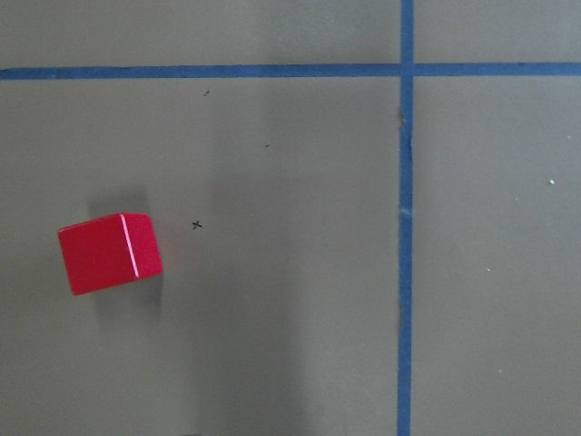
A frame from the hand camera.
Q1. Give me the range from the camera to the spot at (562, 183).
A1. 12.8 inches

Q2. From the viewpoint of this shot, is the spot at (232, 89) under 7 inches away? Reply YES or NO.
A2. NO

Q3. Please compute the straight-line distance between the spot at (562, 183) and the spot at (346, 256).
A3. 6.9 inches

Q4. Depth reading at the spot at (176, 231)?
A4. 13.5 inches

Q5. The spot at (346, 256) — depth?
A5. 13.1 inches

Q6. Report the depth value at the spot at (182, 391).
A6. 13.4 inches

Q7. From the spot at (182, 391), how far is the spot at (176, 231)?
A7. 5.1 inches

Q8. What is the true 3D distance from the spot at (490, 362) to the spot at (123, 409)?
A8. 11.7 inches

